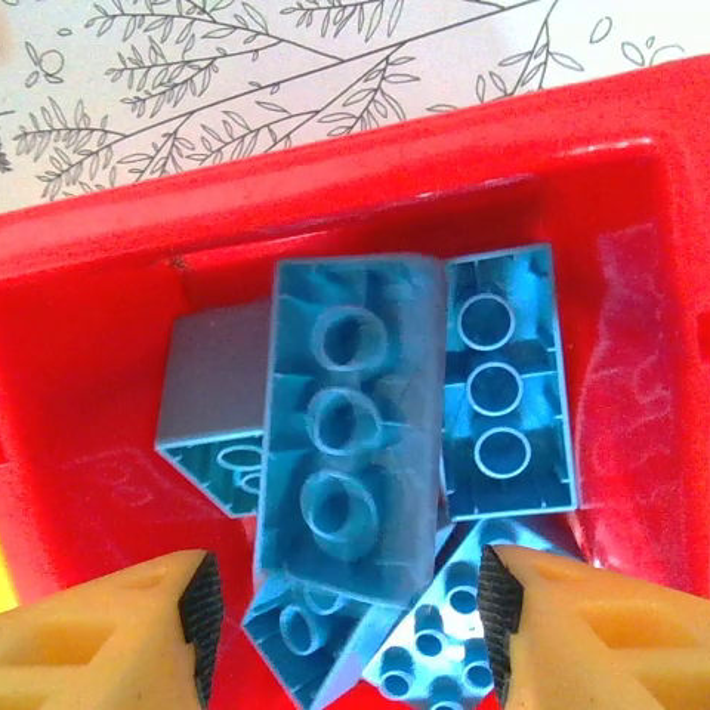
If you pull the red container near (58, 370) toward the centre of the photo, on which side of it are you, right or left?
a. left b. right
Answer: b
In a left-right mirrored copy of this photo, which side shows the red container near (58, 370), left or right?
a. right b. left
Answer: a
